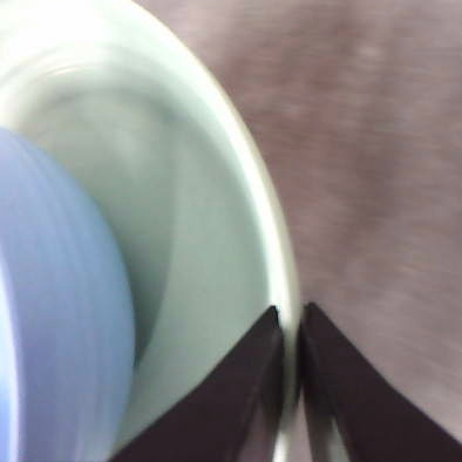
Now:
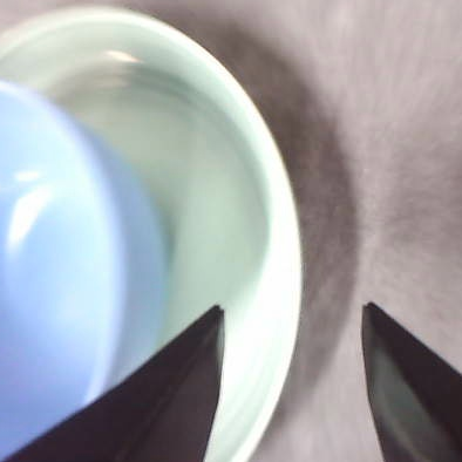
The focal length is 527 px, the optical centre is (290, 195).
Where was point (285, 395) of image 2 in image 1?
hidden
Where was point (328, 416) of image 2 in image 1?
hidden
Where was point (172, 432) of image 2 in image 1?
on the gripper
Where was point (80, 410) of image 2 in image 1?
on the gripper
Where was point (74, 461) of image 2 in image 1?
on the gripper
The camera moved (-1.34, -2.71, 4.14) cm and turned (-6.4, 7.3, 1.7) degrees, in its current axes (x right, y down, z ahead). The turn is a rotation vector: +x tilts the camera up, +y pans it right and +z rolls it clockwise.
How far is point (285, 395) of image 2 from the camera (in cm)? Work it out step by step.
Match in image 1: hidden, so can't triangulate
Estimated depth ≈ 18.7 cm
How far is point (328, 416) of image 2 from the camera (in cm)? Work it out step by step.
Match in image 1: hidden, so can't triangulate
Estimated depth ≈ 18.1 cm
